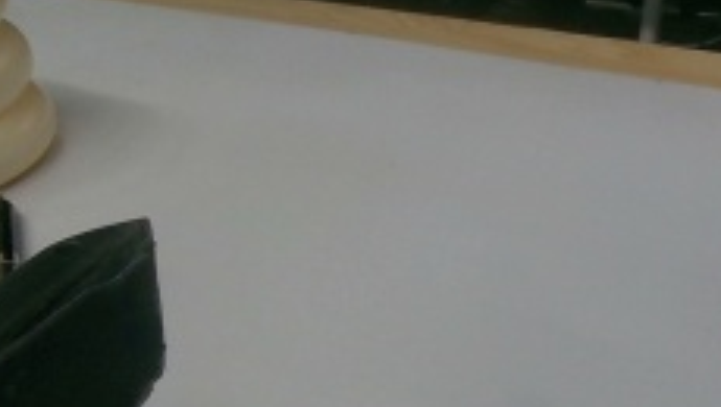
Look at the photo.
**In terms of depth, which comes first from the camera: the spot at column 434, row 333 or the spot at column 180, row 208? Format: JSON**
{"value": "spot at column 434, row 333"}

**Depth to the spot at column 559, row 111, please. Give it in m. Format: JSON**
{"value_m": 0.346}

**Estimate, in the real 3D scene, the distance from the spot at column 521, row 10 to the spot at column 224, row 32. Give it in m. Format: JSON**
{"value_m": 1.681}

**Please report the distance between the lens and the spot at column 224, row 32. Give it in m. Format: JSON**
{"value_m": 0.481}

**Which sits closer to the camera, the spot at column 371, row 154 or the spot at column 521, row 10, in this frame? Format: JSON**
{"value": "spot at column 371, row 154"}

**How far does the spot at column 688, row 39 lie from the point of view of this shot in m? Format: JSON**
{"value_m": 1.748}

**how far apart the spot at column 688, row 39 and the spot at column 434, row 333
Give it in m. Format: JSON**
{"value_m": 1.805}

